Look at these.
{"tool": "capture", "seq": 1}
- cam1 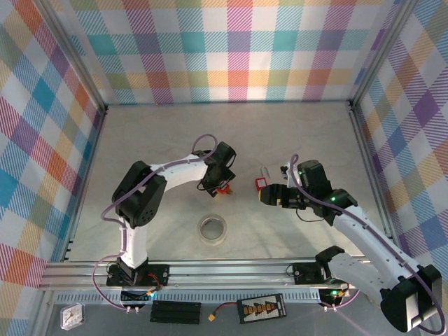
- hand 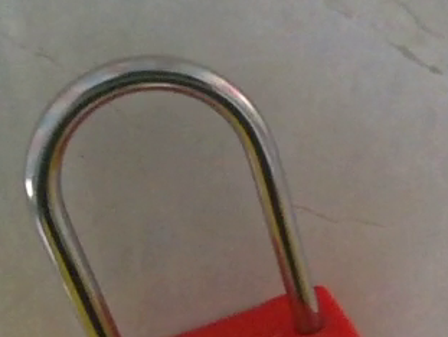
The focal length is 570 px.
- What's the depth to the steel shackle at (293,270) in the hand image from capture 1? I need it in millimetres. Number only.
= 76
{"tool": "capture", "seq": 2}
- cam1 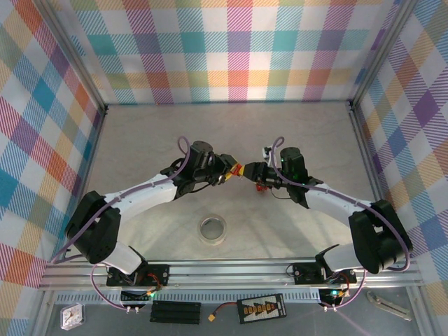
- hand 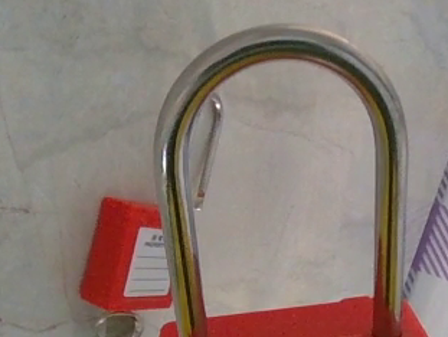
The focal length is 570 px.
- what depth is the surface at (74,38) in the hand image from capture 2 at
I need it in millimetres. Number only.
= 222
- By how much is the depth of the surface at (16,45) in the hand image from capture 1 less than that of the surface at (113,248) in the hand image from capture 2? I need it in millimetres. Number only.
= 166
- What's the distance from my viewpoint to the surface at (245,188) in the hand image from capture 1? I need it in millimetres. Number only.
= 83
